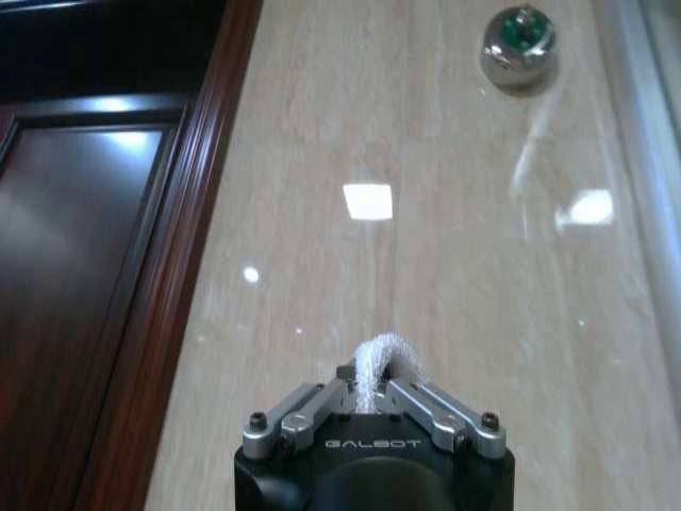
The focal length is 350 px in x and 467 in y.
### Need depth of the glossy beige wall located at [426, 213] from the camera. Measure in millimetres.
Somewhere near 425mm.

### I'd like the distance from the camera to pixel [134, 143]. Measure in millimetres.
About 691mm from the camera.

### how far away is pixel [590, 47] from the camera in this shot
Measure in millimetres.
I'd say 455mm.

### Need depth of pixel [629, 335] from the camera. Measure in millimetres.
Around 342mm.

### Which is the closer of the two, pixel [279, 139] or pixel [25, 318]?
The closer one is pixel [279, 139].

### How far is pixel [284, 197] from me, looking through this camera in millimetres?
Depth: 467mm.

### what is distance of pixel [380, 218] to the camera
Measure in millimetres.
The camera is 433mm from pixel [380, 218].

